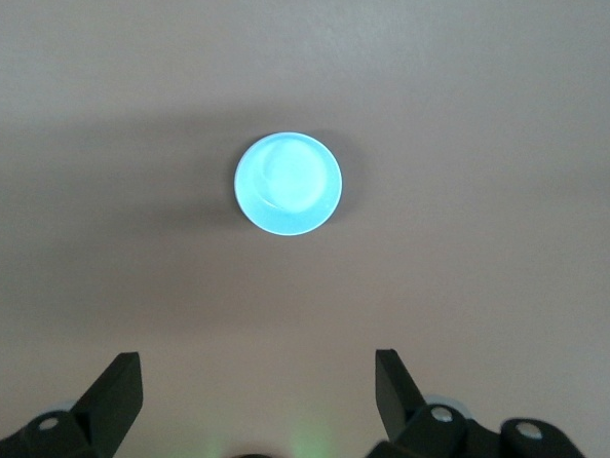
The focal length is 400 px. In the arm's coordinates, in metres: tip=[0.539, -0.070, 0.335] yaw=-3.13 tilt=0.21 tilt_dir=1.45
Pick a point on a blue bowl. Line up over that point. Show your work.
Blue bowl: pixel (288, 184)
Spot straight below the gripper: (281, 170)
Error right in the image ≈ 0.009 m
Error up in the image ≈ -0.017 m
Image right, in the arm's axes = (cos(yaw), sin(yaw)) = (cos(-3.13), sin(-3.13)) = (-1.000, -0.012)
Image up, in the arm's axes = (-sin(yaw), cos(yaw)) = (0.012, -1.000)
Move = error right · image right + error up · image up = 0.009 · (-1.000, -0.012) + (-0.017) · (0.012, -1.000) = (-0.009, 0.017) m
New position = tip + move = (0.539, -0.070) + (-0.009, 0.017) = (0.530, -0.053) m
Length of the move = √((-0.009)² + 0.017²) = 0.019 m
Lined up before moving (within 0.02 m)? 0.019 < 0.02, so yes
